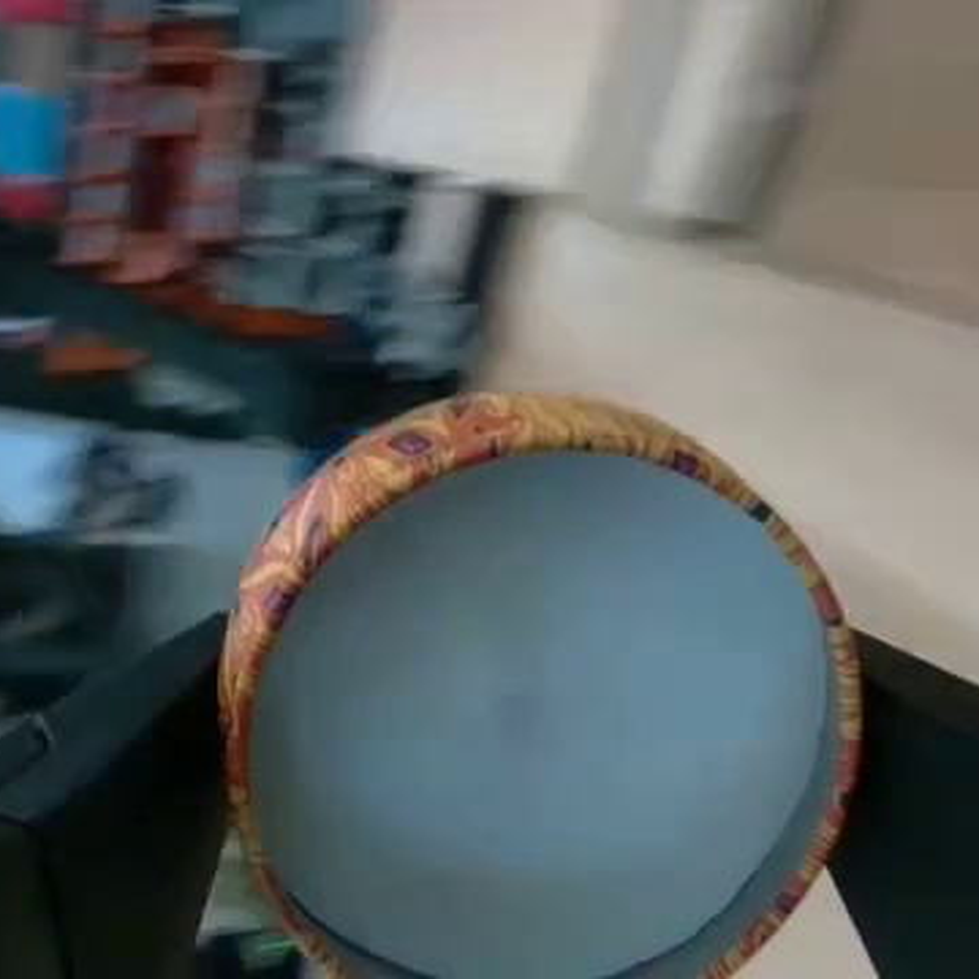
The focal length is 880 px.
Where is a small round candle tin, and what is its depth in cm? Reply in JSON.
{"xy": [537, 719], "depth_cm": 8.7}
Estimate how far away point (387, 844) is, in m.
0.086
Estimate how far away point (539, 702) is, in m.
0.087
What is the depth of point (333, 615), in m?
0.084
